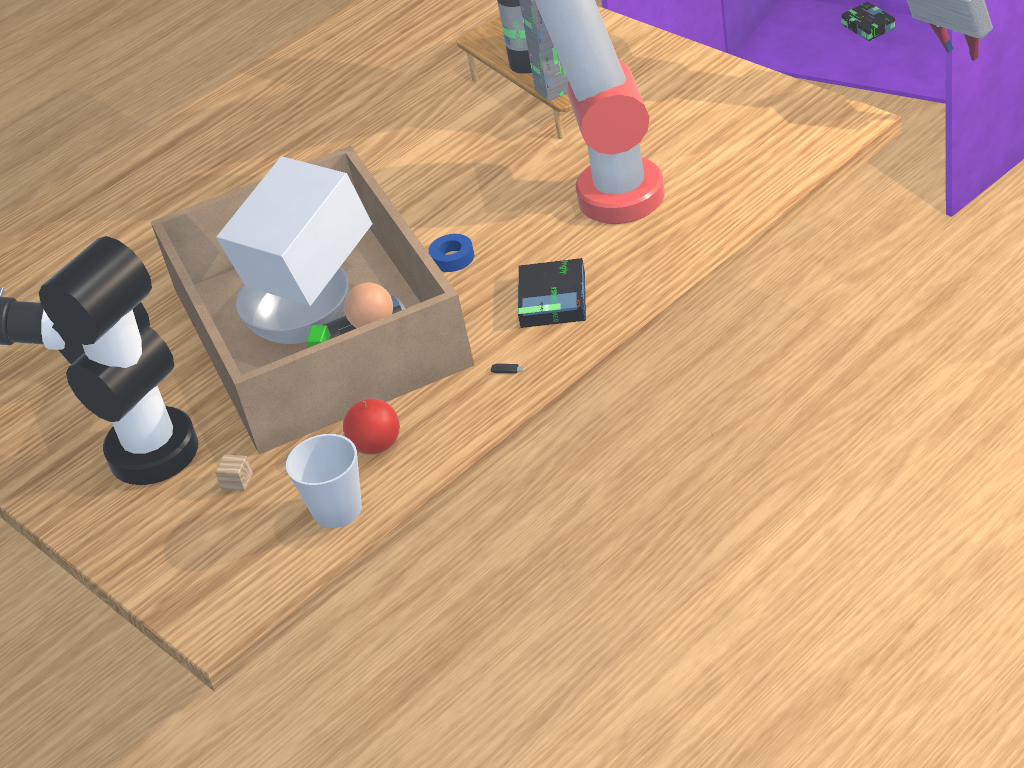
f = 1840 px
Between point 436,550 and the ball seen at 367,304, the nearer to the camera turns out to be the ball seen at 367,304.
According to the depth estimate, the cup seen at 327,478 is 2.23 metres from the camera.
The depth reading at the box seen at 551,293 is 2.43 metres.
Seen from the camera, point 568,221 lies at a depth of 2.58 metres.
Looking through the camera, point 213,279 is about 2.61 metres away.
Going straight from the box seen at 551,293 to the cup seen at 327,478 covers 0.41 metres.
